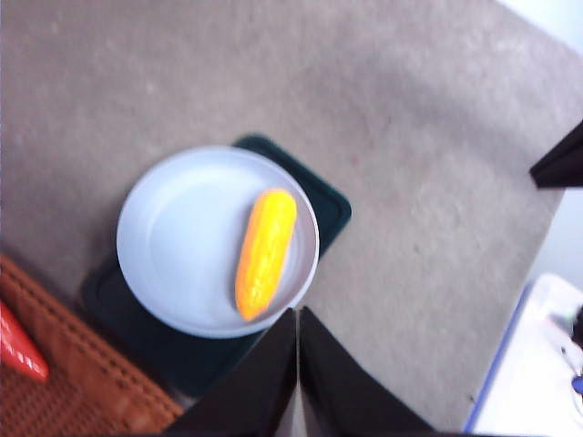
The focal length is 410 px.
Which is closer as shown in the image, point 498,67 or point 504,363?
point 504,363

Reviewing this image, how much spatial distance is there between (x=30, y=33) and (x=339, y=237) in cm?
47.6

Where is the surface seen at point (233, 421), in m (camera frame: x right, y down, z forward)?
(-0.011, 0.034, 0.069)

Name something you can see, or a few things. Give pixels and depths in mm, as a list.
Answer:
- orange-yellow corn (264,251): 419 mm
- light-blue plate (174,246): 442 mm
- flat black tray (327,205): 498 mm
- brown wicker basket (82,382): 354 mm

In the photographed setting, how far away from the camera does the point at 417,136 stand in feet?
1.896

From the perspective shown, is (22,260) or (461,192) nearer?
(22,260)

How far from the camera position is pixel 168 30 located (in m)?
0.579

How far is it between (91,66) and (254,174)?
10.15 inches

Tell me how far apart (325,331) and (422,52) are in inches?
25.64

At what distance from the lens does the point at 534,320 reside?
1.581ft

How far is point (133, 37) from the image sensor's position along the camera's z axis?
562mm

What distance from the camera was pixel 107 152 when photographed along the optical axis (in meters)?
0.481

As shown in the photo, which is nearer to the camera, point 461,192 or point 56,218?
point 56,218

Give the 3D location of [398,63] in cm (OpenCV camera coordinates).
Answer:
(15.3, -23.8, 63.4)

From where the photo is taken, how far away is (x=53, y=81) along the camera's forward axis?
0.509 meters

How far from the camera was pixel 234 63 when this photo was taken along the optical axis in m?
0.575

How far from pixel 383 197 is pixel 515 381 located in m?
0.249

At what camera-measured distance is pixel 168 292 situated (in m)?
0.416
